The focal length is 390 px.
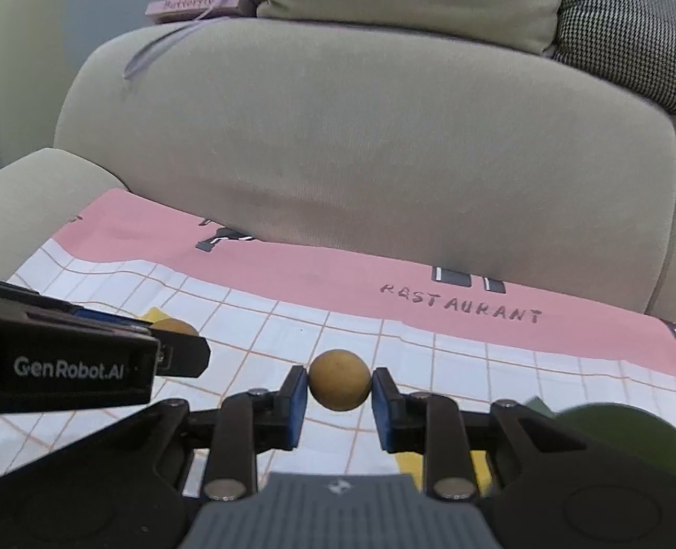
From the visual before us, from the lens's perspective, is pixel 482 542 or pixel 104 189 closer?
pixel 482 542

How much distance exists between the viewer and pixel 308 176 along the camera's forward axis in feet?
1.493

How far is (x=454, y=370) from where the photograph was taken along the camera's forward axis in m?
0.306

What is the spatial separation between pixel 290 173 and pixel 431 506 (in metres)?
0.443

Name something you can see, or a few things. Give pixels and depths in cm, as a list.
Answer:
- dark green bowl (661, 433): 16.7 cm
- cloth (451, 350): 32.6 cm

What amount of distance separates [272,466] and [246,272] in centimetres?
21.5

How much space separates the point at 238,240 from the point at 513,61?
0.398 metres

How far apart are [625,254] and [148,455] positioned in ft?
1.687

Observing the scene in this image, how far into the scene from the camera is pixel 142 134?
0.495 m

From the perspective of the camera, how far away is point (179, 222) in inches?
18.53

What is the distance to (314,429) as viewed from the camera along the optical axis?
25.2 cm

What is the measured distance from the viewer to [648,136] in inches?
14.11

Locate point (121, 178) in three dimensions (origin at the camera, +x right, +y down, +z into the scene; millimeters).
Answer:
(-335, -150, 528)

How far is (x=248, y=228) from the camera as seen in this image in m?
0.491

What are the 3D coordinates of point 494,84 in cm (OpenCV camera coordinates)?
(18.2, -22.3, 39.3)

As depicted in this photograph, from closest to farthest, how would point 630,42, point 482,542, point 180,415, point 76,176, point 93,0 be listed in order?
point 482,542
point 180,415
point 630,42
point 76,176
point 93,0

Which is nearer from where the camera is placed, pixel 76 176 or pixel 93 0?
pixel 76 176

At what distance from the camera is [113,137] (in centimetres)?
50.8
